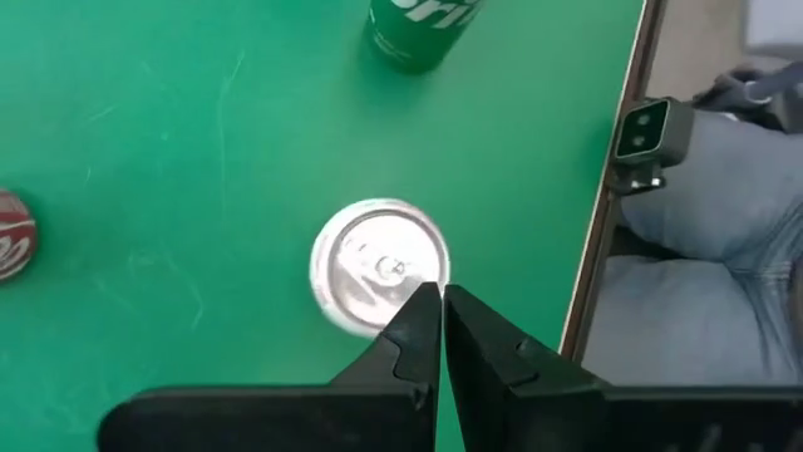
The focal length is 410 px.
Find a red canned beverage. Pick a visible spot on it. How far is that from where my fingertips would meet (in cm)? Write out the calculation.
Where the fingertips would meet: at (442, 301), depth ≈ 11.0 cm
Red canned beverage: at (18, 225), depth ≈ 23.1 cm
Ahead = object depth - fingertip depth = 23.1 - 11.0 = 12.1 cm
Right of the fingertips ≈ -23.2 cm
Down from the fingertips ≈ -2.2 cm
Total distance = √(ahead² + right² + down²) = √(12.1² + (-23.2)² + (-2.2)²) = 26.3 cm
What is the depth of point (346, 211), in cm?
17.2
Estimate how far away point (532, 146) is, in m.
0.329
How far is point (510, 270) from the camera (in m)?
0.320
